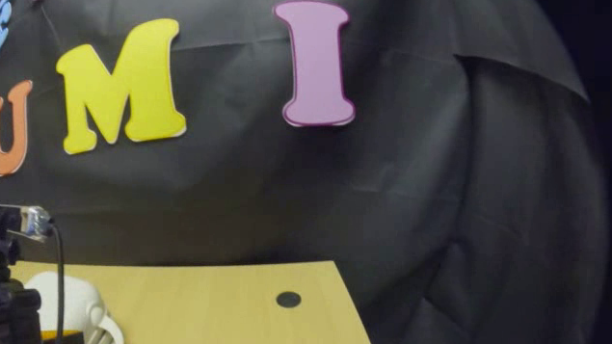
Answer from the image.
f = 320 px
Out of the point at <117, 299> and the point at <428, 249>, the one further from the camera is the point at <428, 249>.
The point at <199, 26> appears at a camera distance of 586 millimetres.
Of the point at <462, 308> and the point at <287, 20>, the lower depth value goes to the point at <287, 20>.
